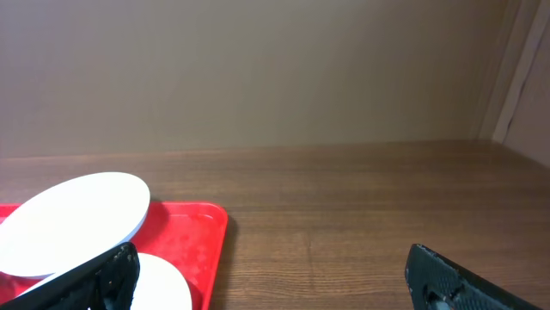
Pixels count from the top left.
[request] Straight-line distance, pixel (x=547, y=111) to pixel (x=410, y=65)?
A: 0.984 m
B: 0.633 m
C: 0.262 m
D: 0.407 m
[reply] C
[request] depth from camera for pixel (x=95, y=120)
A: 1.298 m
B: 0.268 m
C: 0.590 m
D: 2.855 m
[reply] C
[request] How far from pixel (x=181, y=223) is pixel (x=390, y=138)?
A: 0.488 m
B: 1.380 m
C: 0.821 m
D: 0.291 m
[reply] A
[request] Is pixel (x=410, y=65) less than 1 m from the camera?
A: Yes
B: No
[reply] A
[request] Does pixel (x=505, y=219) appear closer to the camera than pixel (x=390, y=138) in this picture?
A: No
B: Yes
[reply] B
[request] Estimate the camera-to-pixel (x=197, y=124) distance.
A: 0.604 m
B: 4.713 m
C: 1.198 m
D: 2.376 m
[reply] A
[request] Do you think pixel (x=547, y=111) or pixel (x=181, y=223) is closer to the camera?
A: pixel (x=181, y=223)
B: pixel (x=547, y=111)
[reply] A
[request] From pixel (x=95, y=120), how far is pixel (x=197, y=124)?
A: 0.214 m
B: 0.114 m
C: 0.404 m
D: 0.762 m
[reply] A
